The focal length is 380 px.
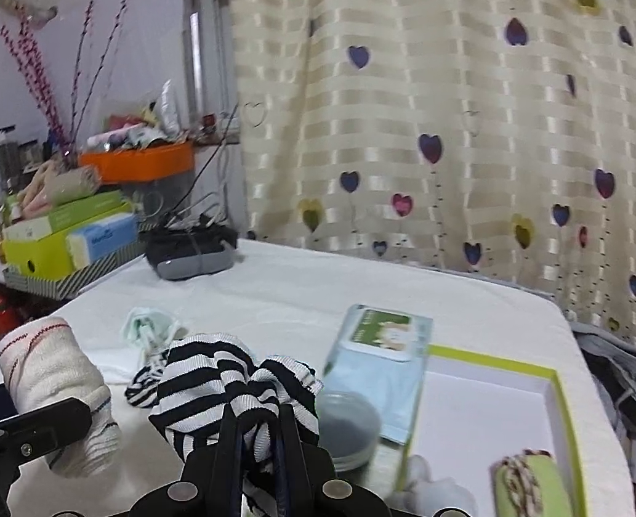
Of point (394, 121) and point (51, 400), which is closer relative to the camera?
point (51, 400)

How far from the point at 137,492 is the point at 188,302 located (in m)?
0.32

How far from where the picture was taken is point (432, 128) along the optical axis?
75.3 centimetres

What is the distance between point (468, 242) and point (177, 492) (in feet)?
2.54

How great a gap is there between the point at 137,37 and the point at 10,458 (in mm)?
1154

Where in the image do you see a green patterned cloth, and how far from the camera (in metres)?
[542,509], 0.181 metres

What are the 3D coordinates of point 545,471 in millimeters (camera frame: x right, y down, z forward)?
(180, 144, 213)

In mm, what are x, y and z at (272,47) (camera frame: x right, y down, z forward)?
(-74, -439, 694)

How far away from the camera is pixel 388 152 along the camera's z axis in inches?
30.71

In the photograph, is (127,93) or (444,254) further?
(127,93)

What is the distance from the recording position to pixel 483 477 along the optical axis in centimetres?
25.3

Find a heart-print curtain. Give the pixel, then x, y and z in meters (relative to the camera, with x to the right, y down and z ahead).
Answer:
[501,124], at (0.386, -0.288, 0.689)

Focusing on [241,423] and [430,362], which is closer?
[241,423]

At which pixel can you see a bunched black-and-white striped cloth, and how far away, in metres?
[221,389], 0.113 metres

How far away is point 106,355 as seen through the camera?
1.161 feet

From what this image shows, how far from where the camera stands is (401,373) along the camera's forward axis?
0.964ft

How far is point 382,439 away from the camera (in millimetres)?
294

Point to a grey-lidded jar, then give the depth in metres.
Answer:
(345, 423), 0.245 metres

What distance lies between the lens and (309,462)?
0.09 meters

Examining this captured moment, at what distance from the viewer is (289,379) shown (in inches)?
5.17

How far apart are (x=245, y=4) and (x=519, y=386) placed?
0.82m
